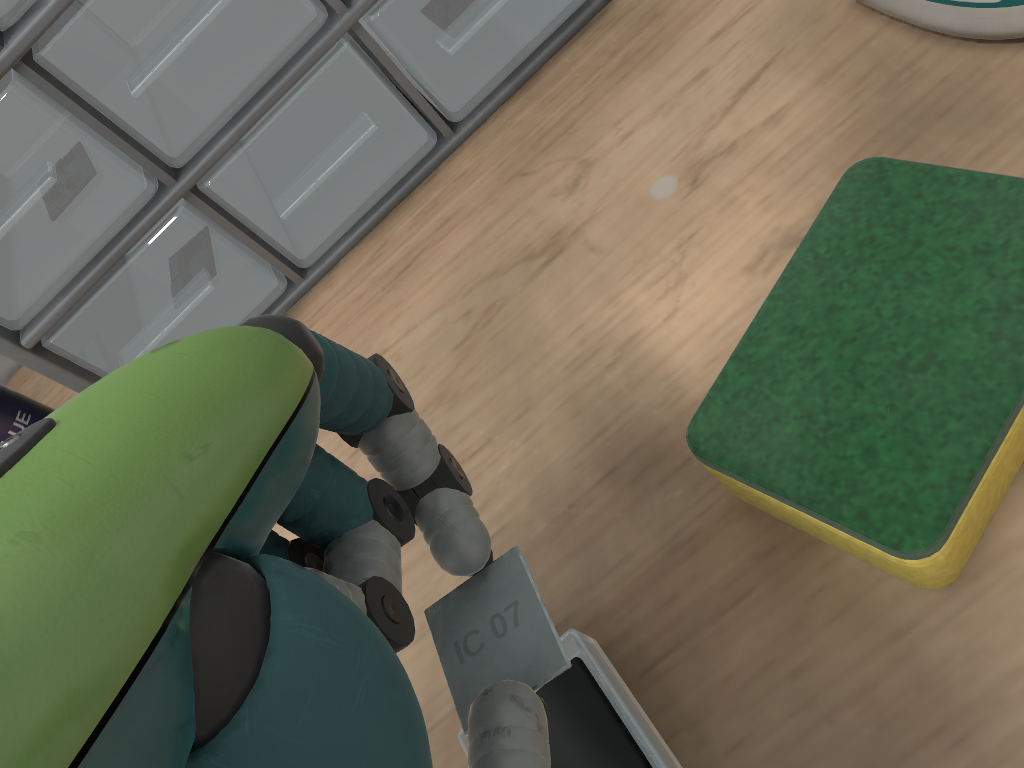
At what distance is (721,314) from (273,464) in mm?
182

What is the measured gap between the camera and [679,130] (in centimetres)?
31.0

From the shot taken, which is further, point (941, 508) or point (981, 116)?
point (981, 116)

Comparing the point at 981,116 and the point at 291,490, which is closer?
the point at 291,490

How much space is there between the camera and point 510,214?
34.0 centimetres

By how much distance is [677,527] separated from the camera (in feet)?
0.776

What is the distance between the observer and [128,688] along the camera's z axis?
0.077 m

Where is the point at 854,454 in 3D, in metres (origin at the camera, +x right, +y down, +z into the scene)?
(0.077, 0.016, 0.186)

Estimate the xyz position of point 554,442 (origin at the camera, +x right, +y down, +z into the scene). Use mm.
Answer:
(14, 19, 274)

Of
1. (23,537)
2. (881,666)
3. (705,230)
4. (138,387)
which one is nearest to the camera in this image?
(23,537)

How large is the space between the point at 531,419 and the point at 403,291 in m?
0.102

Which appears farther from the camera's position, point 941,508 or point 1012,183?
point 1012,183

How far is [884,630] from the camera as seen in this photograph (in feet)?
0.644

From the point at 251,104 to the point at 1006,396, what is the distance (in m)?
0.286

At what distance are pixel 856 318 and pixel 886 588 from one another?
66 millimetres

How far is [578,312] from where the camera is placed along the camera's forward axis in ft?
0.968

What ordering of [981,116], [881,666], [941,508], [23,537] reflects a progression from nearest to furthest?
[23,537], [941,508], [881,666], [981,116]

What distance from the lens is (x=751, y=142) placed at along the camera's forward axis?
28.9cm

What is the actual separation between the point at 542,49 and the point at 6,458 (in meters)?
0.327

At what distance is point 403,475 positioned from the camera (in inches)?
7.33

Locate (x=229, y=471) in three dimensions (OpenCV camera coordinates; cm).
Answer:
(-3.5, 1.1, 10.3)

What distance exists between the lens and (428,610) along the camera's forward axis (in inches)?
7.57

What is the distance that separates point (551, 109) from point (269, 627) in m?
0.304
